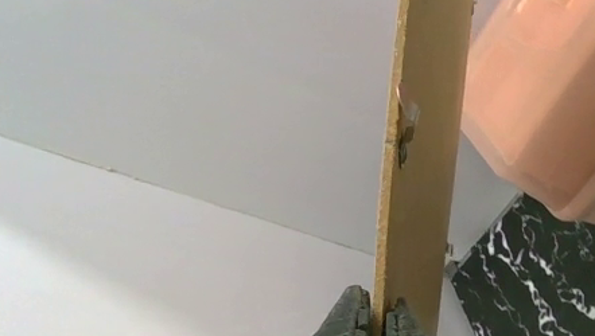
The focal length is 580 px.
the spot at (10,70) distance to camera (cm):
69.1
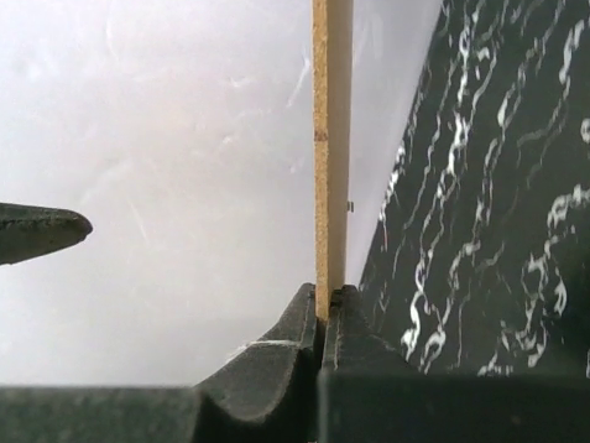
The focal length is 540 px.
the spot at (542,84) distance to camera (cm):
47.9
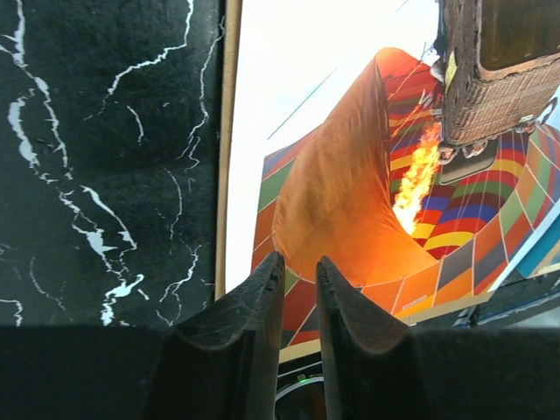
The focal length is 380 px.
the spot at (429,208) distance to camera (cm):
24.9
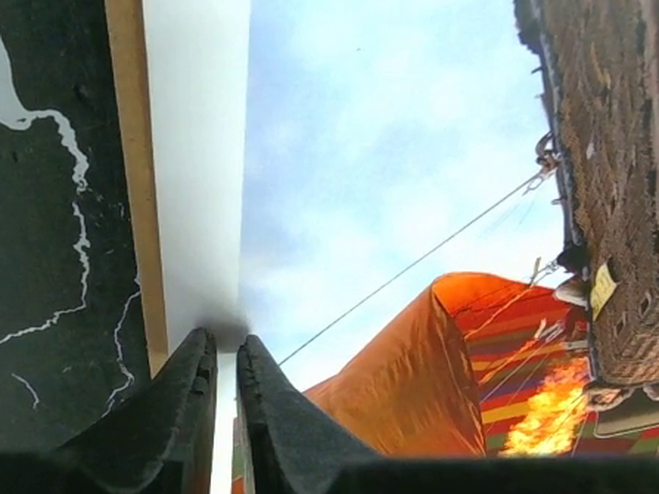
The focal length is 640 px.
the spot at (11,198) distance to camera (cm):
11.4
